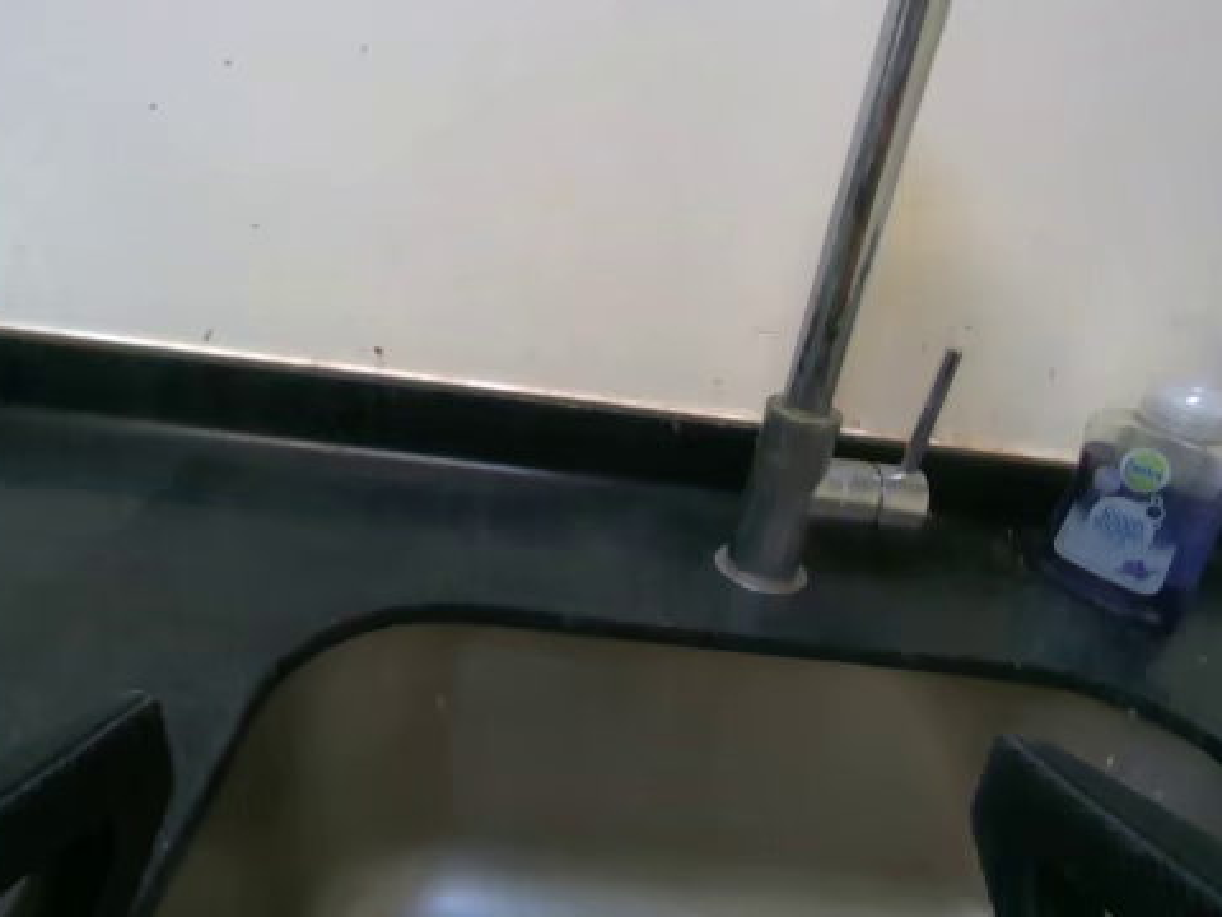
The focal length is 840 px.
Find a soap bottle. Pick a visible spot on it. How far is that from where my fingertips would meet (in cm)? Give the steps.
Where the fingertips would meet: at (574, 723), depth ≈ 9.9 cm
Soap bottle: at (1167, 475), depth ≈ 42.9 cm
Forward = object depth - fingertip depth = 42.9 - 9.9 = 33.0 cm
Right of the fingertips ≈ 30.9 cm
Down from the fingertips ≈ -2.6 cm
Distance = √(forward² + right² + down²) = √(33.0² + 30.9² + (-2.6)²) = 45.3 cm
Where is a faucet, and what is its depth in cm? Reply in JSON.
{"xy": [805, 485], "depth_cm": 41.1}
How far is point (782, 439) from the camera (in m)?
0.40
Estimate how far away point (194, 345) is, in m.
0.49
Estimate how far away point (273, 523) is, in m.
0.43
